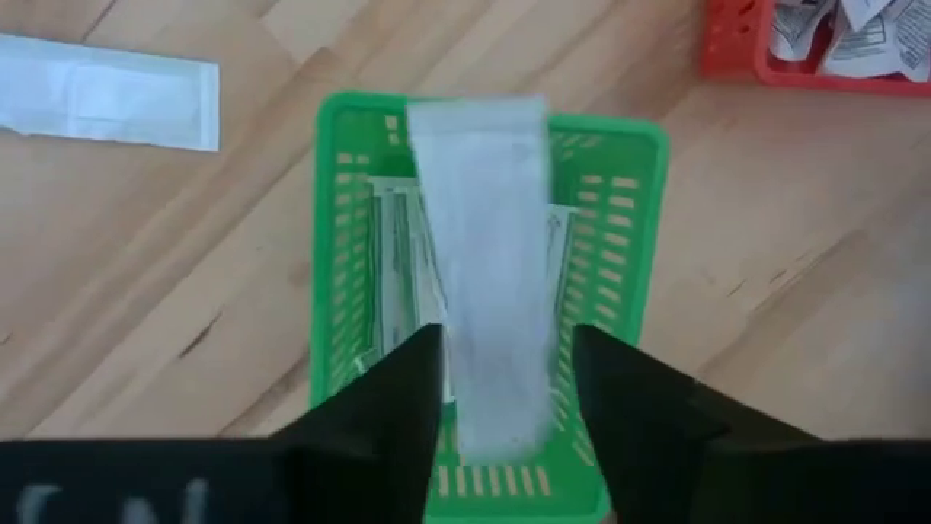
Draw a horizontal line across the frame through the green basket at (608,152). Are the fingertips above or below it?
Below.
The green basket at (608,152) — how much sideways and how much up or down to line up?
4.0 cm right / 3.6 cm up.
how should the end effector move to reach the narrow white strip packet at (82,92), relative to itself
15.6 cm left / 5.7 cm up / 9.0 cm forward.
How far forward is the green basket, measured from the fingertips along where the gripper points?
Approximately 7.6 cm.
